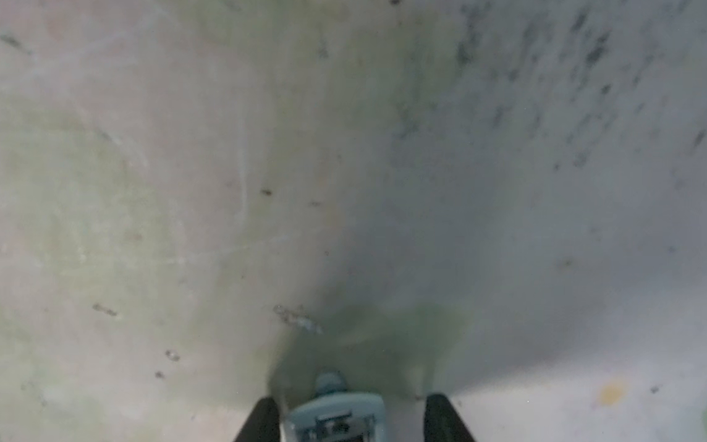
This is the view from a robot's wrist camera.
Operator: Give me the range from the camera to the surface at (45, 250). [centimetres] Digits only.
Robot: 7.8
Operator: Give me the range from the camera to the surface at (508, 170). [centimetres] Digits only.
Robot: 8.1
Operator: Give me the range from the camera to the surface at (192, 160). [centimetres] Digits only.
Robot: 7.3
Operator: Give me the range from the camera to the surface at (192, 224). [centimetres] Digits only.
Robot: 7.9
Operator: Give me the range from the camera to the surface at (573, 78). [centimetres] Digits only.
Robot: 7.3
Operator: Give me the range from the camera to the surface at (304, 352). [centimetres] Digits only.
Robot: 9.6
